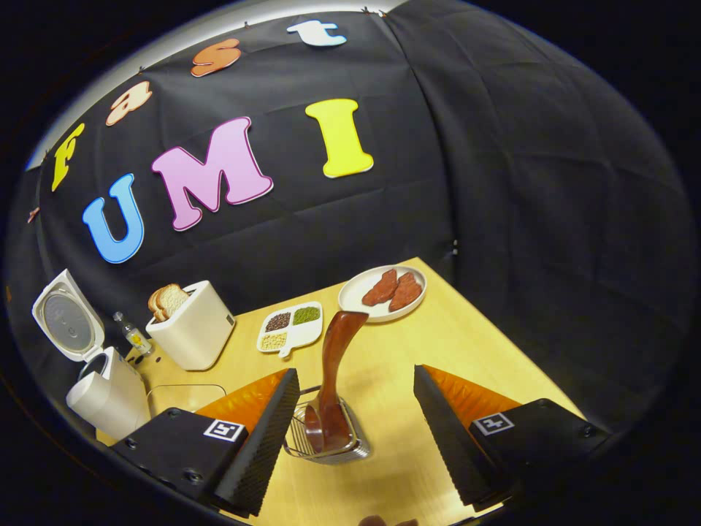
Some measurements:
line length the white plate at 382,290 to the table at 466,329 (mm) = 220
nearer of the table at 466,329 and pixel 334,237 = table at 466,329
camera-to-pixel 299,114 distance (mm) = 561
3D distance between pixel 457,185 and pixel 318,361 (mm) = 766
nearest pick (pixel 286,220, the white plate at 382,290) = white plate at 382,290
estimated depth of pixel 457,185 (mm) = 739
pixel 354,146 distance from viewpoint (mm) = 640
